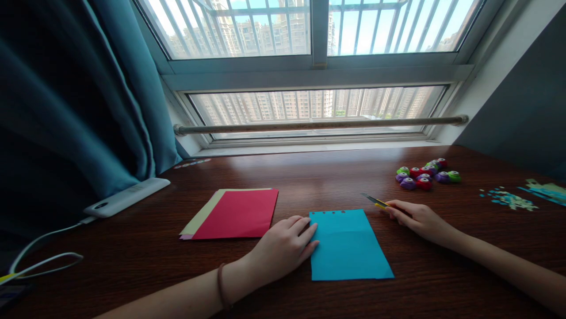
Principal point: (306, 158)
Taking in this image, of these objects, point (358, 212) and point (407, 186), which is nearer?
point (358, 212)

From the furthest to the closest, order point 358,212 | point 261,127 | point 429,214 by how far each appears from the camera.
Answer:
point 261,127 → point 358,212 → point 429,214

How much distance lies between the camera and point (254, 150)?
645 mm

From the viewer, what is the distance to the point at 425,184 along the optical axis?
365 mm

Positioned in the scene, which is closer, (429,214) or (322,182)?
(429,214)

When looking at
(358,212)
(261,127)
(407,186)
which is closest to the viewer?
(358,212)

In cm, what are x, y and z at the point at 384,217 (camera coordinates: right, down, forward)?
(16.9, 17.1, 29.9)

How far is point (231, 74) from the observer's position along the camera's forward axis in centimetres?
49.1

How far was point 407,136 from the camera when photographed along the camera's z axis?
0.72m

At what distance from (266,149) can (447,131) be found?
0.86 metres

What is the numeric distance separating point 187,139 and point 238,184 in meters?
0.43

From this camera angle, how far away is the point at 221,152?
64.3 cm

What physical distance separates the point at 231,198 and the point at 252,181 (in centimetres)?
9.1

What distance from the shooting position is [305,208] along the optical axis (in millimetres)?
329

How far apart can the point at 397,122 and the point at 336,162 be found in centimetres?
34.3

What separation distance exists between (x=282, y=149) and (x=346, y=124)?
317mm

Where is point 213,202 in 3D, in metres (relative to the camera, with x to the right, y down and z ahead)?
(-0.238, 0.153, 0.349)

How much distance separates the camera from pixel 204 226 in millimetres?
290

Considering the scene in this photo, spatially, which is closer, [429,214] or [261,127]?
[429,214]

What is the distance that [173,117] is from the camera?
559 millimetres

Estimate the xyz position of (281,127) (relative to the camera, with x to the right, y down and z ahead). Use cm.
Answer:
(-10.1, -16.1, 55.6)

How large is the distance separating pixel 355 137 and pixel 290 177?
0.50 metres

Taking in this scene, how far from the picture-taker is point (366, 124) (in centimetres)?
56.3
